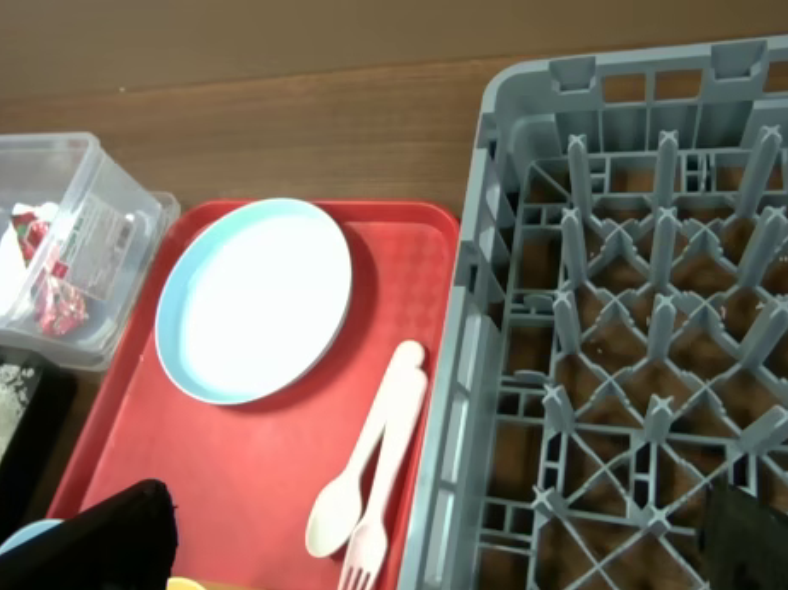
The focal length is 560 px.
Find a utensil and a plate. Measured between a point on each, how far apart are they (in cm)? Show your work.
Utensil: pixel (336, 509), depth ≈ 36.6 cm
Plate: pixel (254, 300), depth ≈ 46.8 cm
Gap in the image plane ≈ 16.4 cm
Depth gap = 46.8 - 36.6 = 10.2 cm
Distance = sqrt(gap in the image plane^2 + depth gap^2) = sqrt(16.4^2 + 10.2^2) = 19.3 cm
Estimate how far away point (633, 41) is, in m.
0.464
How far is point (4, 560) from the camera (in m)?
0.064
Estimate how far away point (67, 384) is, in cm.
48.3
